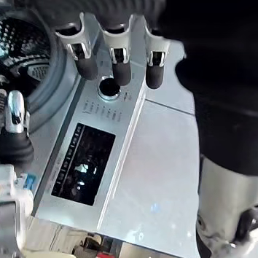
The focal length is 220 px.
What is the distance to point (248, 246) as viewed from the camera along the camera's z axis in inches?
4.27

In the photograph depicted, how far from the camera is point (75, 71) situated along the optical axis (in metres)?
0.502

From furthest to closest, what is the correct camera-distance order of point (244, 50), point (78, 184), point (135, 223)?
point (135, 223) > point (78, 184) > point (244, 50)

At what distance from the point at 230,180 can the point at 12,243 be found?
0.286 metres

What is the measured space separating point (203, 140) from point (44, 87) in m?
0.470

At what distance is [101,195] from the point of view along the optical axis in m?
0.446

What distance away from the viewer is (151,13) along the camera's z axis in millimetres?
60

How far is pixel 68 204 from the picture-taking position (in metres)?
0.438

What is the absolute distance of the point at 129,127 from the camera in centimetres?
48.8

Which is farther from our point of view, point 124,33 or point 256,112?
point 124,33

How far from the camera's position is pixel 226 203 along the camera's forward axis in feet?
0.293

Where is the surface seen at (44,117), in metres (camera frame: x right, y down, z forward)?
(-0.175, -0.023, 0.474)

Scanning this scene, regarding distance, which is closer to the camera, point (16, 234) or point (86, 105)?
point (16, 234)

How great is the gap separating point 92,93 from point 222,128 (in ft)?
1.454

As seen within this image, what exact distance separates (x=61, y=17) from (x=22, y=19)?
1.985 ft

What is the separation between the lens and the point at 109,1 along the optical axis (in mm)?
61

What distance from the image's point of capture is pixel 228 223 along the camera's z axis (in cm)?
9.6

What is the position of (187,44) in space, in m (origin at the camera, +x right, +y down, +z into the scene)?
(0.016, -0.023, 0.059)

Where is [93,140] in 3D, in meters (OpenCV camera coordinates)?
(-0.074, 0.026, 0.468)

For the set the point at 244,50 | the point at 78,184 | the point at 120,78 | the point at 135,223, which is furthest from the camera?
the point at 135,223

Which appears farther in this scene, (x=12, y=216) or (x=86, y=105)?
(x=86, y=105)

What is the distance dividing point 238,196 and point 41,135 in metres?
0.440
